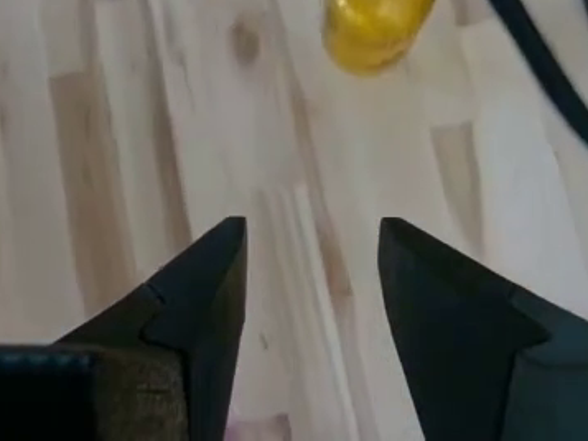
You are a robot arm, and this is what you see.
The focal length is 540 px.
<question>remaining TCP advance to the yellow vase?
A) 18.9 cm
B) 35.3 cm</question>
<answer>A</answer>
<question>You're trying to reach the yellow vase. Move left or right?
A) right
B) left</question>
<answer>A</answer>
